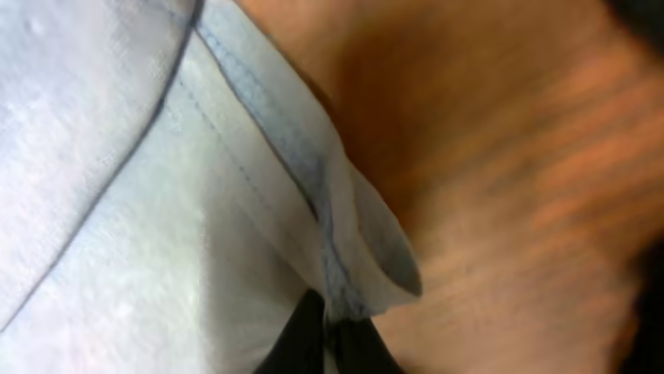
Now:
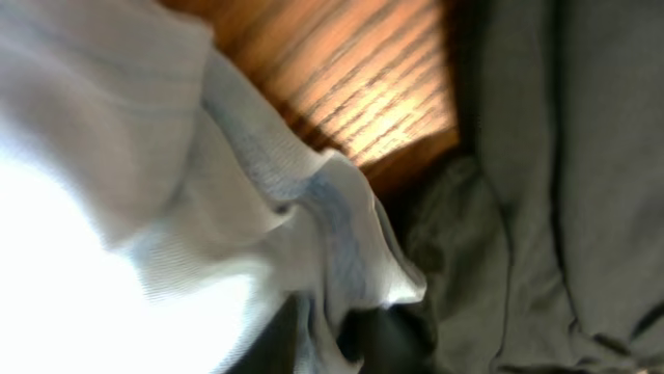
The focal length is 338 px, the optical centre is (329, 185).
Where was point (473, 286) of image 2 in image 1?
out of view
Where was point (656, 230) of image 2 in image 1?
out of view
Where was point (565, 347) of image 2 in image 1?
out of view
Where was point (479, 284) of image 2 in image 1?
out of view
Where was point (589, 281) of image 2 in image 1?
out of view
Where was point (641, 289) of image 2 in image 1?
out of view
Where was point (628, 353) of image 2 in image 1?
out of view
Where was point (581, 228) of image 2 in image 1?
out of view
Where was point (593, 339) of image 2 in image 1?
out of view
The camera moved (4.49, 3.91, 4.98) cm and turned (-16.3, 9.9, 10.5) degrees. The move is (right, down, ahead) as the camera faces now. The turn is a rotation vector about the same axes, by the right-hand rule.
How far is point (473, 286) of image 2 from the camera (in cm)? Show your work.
In image 1: out of view, so can't triangulate
Depth ≈ 11.7 cm
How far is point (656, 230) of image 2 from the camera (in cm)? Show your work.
In image 1: out of view, so can't triangulate
Depth ≈ 11.3 cm
